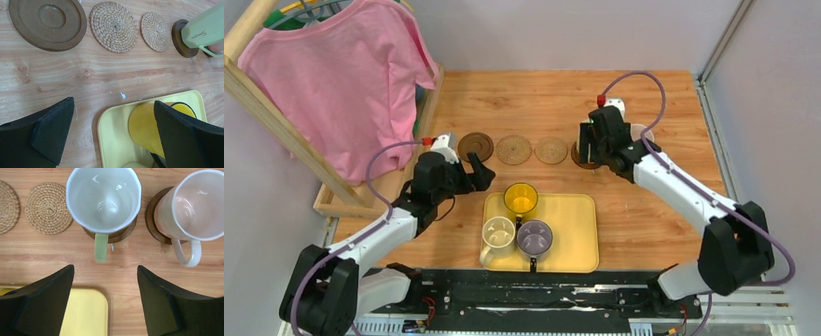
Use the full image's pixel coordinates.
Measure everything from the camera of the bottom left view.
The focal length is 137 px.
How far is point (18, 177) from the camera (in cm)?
26.2
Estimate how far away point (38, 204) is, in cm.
26.1
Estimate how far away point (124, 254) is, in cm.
27.3
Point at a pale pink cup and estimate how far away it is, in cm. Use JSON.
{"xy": [195, 206], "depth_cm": 24.3}
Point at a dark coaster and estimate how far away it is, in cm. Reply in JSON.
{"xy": [122, 234], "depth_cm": 26.0}
